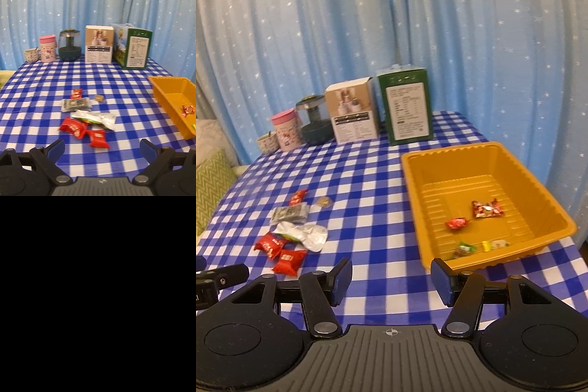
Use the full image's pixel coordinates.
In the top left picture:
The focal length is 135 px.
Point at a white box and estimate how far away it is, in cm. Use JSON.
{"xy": [99, 44], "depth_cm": 60.0}
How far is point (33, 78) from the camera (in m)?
0.502
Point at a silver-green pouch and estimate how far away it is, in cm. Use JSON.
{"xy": [97, 119], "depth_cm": 33.8}
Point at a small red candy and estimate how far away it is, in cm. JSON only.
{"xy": [76, 94], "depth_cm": 42.5}
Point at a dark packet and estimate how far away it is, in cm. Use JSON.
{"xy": [76, 104], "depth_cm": 37.4}
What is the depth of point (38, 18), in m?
0.755
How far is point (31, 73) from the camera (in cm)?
54.0
